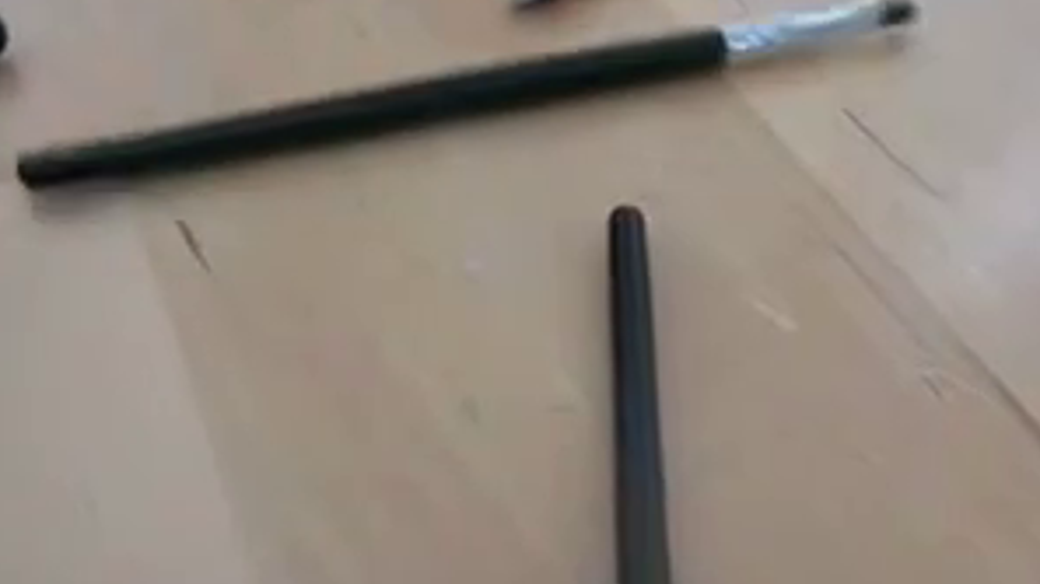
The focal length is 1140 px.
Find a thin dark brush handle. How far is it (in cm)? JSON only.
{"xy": [498, 89], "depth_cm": 17.6}
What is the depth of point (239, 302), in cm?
14.7
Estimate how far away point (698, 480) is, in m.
0.131
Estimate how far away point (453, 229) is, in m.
0.158
